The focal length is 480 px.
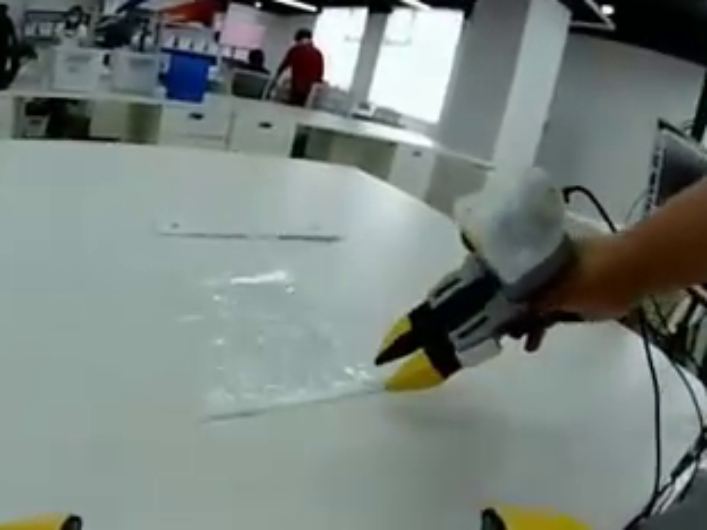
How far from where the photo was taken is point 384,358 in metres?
0.409

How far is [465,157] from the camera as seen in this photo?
379.0 cm

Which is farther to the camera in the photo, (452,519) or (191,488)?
(452,519)

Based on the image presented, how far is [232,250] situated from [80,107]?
4.914 meters

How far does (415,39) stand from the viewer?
18.665 ft

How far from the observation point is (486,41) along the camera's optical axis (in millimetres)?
4288

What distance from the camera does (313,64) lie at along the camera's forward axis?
172.45 inches

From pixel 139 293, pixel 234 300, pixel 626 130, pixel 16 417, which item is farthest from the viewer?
pixel 626 130

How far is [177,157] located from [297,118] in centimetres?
202.8

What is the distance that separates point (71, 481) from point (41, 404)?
0.241ft

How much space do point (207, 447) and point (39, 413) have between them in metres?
0.118

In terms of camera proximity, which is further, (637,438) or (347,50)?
(347,50)

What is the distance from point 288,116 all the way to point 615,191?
11.192ft

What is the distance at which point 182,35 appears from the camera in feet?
17.836

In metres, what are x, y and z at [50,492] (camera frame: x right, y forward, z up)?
(-0.166, 0.207, -0.128)

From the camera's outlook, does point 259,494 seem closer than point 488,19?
Yes

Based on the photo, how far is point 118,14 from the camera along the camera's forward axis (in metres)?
5.297

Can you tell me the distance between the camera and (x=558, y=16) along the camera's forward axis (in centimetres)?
411.5

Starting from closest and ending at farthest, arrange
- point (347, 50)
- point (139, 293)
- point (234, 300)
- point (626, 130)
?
point (139, 293), point (234, 300), point (626, 130), point (347, 50)

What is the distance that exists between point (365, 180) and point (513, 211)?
1.062m

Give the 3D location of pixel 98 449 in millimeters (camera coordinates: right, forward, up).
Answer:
(-155, 250, -114)

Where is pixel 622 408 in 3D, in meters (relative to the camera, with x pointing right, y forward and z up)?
(0.335, 0.501, -0.165)

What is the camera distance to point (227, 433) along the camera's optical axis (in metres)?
0.305
